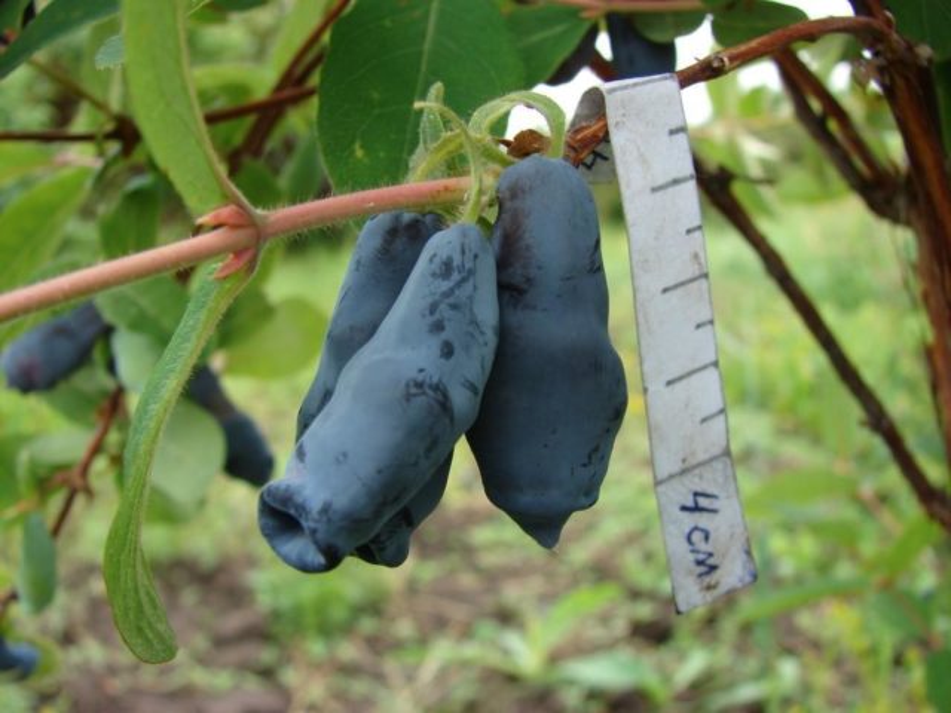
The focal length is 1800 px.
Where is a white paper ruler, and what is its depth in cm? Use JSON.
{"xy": [676, 342], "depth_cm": 19.4}
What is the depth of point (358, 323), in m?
0.190
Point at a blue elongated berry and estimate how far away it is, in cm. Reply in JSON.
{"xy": [547, 355], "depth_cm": 18.3}
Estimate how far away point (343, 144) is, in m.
0.229
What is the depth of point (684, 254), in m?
0.193
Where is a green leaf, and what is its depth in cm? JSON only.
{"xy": [138, 471], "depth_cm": 18.8}
